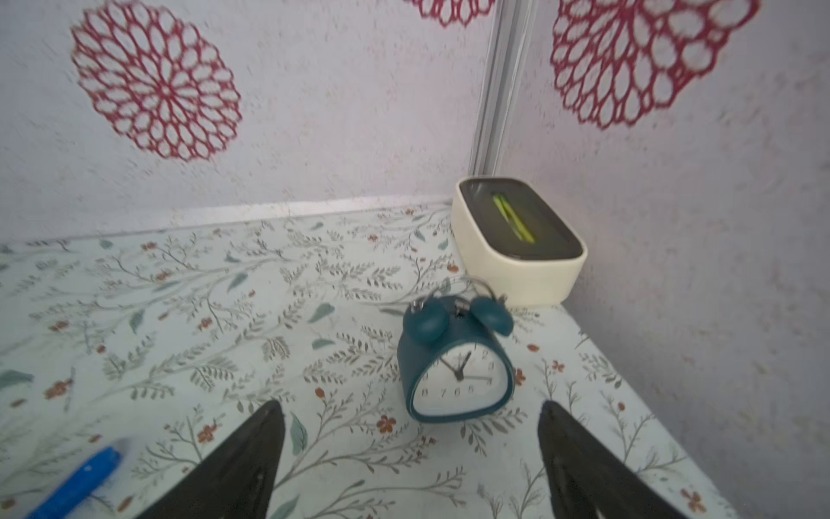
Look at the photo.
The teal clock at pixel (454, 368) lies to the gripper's right.
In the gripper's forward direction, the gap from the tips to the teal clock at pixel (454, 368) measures 10.3 cm.
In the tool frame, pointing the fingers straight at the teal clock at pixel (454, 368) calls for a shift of 3.2 cm to the right and 8.8 cm down.
